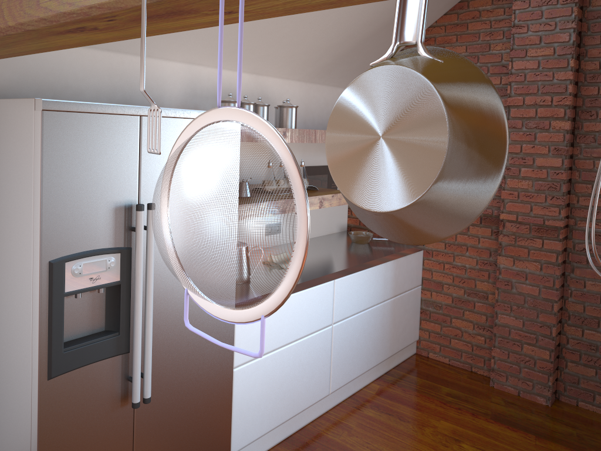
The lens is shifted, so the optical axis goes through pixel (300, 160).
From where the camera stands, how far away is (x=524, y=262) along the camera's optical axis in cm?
339

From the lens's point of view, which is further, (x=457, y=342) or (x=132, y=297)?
(x=457, y=342)

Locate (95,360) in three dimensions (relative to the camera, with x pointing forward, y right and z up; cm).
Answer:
(190, -75, -73)

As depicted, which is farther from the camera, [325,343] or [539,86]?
[539,86]

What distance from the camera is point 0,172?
1.92m

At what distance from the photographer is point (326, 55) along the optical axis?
12.0 feet

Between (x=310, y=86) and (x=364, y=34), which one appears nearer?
(x=364, y=34)

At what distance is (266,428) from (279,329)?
0.51m

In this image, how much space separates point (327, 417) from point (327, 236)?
1.40 meters

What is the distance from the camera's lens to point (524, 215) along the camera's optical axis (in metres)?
3.39

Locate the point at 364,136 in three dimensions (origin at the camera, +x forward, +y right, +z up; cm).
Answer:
(46, 6, 2)

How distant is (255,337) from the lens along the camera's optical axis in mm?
2585

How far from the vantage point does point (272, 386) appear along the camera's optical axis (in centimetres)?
271

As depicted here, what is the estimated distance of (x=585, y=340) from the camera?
130 inches

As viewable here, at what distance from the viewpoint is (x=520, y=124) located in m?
3.39

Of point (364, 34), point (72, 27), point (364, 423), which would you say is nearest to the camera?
point (72, 27)

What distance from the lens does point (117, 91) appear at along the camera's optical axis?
270cm

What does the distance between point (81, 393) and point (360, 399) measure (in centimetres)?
198

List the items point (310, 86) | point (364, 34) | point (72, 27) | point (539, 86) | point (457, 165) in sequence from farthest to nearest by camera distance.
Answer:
point (310, 86) → point (364, 34) → point (539, 86) → point (72, 27) → point (457, 165)

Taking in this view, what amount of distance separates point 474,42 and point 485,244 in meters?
1.45

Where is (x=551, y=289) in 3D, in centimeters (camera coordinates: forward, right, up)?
(330, 161, -82)

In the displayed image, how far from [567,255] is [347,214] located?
172 centimetres

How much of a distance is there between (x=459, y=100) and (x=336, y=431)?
298 cm
